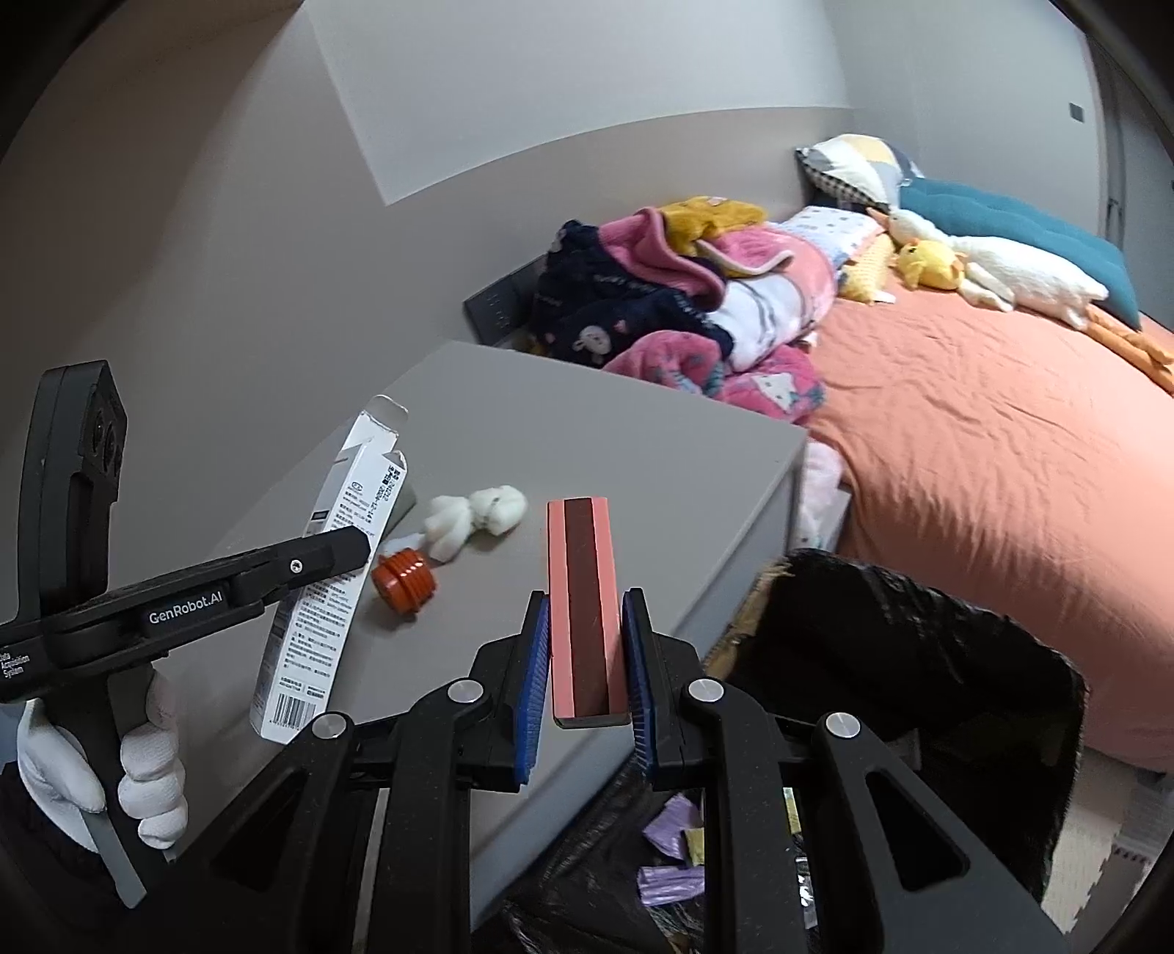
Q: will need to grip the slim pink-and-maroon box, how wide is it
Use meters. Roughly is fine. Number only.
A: 0.02
